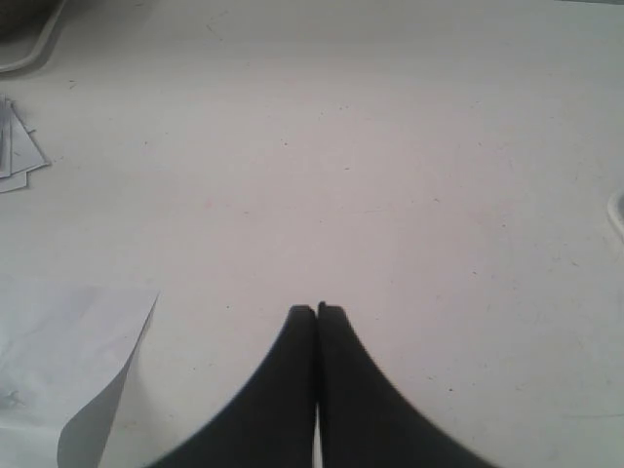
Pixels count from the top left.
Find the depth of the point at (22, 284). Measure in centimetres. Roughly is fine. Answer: 28 centimetres
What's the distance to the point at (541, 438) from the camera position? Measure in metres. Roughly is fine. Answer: 0.23 metres
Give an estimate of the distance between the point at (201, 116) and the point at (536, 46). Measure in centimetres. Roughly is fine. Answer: 38 centimetres
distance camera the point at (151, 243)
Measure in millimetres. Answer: 305 millimetres
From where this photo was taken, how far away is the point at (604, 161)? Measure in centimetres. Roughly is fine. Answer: 39 centimetres
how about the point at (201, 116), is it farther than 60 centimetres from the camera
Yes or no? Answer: No
